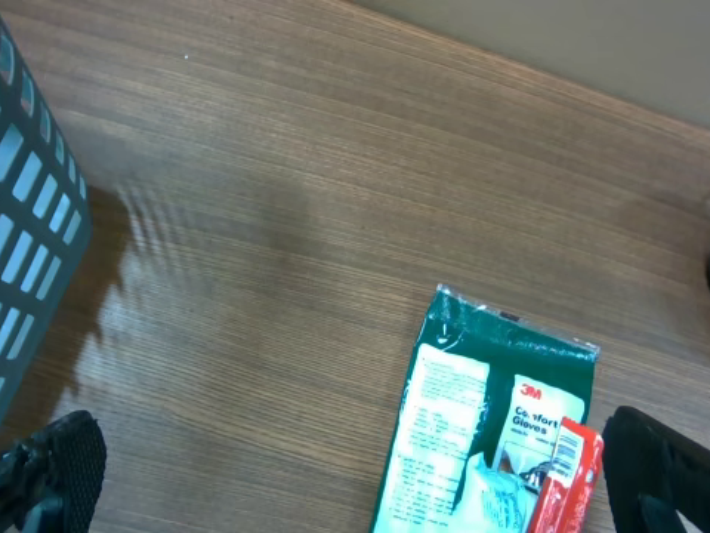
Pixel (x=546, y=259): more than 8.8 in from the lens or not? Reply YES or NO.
YES
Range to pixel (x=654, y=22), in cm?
Roughly 37.7 cm.
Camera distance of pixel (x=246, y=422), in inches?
Roughly 12.6 in from the viewpoint.
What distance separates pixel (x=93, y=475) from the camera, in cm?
Maybe 8.8 cm.
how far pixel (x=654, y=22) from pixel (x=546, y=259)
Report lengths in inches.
My estimate is 8.1 in.
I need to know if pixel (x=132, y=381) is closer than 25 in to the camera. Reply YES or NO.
YES
